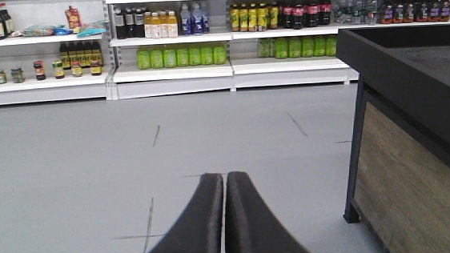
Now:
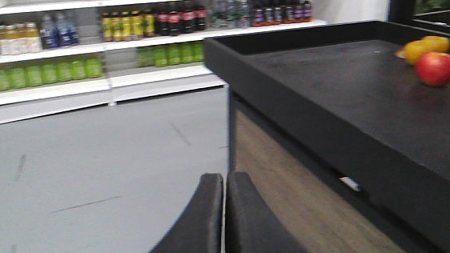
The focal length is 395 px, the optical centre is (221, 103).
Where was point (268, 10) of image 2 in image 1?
[400, 7]
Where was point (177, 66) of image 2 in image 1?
[296, 59]
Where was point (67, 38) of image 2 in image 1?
[200, 27]
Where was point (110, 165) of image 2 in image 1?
[231, 144]
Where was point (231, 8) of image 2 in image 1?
[359, 3]
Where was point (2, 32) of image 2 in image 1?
[147, 18]
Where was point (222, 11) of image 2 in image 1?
[349, 6]
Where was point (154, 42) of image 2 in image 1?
[277, 34]
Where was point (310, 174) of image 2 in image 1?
[448, 170]
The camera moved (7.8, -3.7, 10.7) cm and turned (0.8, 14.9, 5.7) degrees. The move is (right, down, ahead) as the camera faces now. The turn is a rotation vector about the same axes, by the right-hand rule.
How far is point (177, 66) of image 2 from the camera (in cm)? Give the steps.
Same point in image 1: (296, 59)
Lens distortion: small
Without the rotation = (296, 59) rotated by (-0.8, -14.9, -5.7) degrees = (188, 63)
Shift in x = 188 - 177 = 11 px
Pixels from centre = 188 - 221 = -33 px
Depth = (focal length × move right - pixels from centre × move ahead) / shift = (395 × 7.8 - (-33) × 10.7) / 11 = (3081 - (-353.1)) / 11 = 3434.1 / 11 = 312.2 cm
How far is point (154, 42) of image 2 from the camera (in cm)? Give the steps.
Same point in image 1: (277, 34)
Lens distortion: small
Without the rotation = (277, 34) rotated by (-0.8, -14.9, -5.7) degrees = (167, 40)
Shift in x = 167 - 154 = 13 px
Pixels from centre = 167 - 221 = -54 px
Depth = (focal length × move right - pixels from centre × move ahead) / shift = (395 × 7.8 - (-54) × 10.7) / 13 = (3081 - (-577.8)) / 13 = 3658.8 / 13 = 281.4 cm
